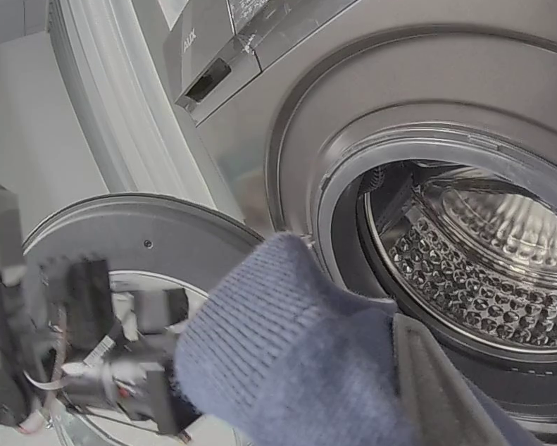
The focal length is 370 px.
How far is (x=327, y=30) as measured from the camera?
225 millimetres

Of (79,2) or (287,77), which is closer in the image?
(287,77)

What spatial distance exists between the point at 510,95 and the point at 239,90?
26.0cm

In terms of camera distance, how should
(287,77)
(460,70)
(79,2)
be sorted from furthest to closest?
(79,2), (287,77), (460,70)

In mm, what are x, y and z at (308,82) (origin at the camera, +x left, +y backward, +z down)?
(-22, -279, -111)

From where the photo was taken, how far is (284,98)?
30.6cm

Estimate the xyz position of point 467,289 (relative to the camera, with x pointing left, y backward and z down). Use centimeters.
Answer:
(-26.6, -49.2, 10.9)

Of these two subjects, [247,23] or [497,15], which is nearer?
[497,15]

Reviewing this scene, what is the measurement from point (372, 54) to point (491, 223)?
0.453 m

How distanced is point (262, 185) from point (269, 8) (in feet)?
0.704

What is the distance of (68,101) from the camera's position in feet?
12.929

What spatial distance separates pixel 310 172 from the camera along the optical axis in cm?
35.4

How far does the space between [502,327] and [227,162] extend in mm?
422

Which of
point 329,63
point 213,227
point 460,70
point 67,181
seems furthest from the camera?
point 67,181

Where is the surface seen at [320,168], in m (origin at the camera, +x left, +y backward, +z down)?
(-0.038, -0.335, -0.050)

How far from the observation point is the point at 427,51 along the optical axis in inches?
7.35

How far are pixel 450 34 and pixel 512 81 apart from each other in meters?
0.045

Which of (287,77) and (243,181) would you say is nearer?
(287,77)

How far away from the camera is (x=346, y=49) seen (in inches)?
8.88

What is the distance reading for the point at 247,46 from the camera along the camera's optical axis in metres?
0.298

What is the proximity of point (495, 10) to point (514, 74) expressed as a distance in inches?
1.48

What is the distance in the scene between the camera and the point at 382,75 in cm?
22.4

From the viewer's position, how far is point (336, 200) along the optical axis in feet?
1.096
